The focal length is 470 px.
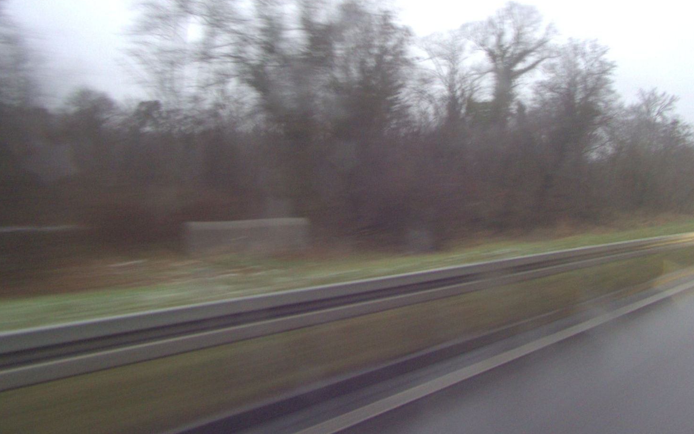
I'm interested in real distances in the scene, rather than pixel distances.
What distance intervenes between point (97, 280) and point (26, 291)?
1489 millimetres

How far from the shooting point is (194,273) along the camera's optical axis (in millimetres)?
13677

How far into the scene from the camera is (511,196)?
26.0 meters

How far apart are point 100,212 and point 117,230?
43.0 inches

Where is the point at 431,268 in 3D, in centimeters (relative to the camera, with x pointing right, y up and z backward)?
(133, -78, -743)

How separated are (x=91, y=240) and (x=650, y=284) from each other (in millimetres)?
15831

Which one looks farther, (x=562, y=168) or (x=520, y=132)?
(x=562, y=168)

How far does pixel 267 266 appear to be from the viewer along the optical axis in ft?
48.7

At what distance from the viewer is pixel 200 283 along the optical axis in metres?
12.3

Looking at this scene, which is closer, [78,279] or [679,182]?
[78,279]

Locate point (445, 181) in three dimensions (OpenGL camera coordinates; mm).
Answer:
(4402, 1560, -20911)

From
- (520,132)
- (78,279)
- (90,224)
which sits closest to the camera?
(78,279)

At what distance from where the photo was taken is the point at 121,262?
49.2 feet

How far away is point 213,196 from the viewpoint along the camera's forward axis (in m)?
18.7

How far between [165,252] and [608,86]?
123ft

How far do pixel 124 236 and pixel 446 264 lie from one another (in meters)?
12.7

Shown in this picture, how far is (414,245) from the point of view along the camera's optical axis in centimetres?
1968

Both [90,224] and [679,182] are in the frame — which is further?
[679,182]

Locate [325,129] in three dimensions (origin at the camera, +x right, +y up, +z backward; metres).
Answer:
(-0.85, 3.38, -18.75)

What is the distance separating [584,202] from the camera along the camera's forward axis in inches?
1130

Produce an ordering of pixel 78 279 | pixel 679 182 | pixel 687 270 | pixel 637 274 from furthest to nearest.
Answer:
pixel 679 182
pixel 78 279
pixel 687 270
pixel 637 274

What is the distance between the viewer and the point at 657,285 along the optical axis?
26.3ft

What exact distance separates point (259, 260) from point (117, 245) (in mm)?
4878
